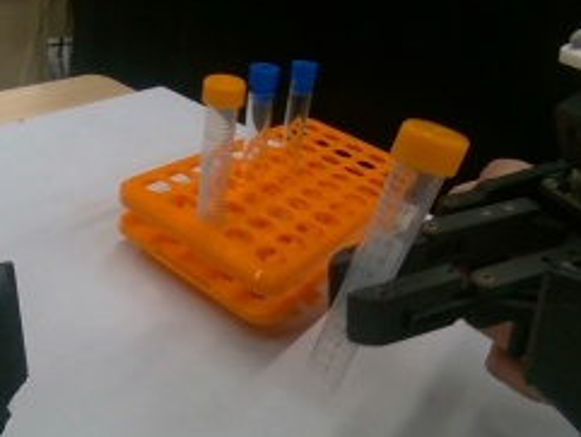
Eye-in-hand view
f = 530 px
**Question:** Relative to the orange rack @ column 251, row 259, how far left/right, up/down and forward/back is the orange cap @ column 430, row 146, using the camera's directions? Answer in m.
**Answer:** right 0.044m, then up 0.030m, then back 0.134m

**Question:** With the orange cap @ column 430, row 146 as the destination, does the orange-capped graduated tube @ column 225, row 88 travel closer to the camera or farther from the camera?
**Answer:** closer

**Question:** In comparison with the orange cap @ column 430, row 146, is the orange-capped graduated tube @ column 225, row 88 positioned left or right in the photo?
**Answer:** left

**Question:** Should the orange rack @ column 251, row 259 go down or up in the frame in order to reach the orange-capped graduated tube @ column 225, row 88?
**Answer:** up

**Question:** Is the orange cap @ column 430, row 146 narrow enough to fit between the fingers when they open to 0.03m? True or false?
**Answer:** true

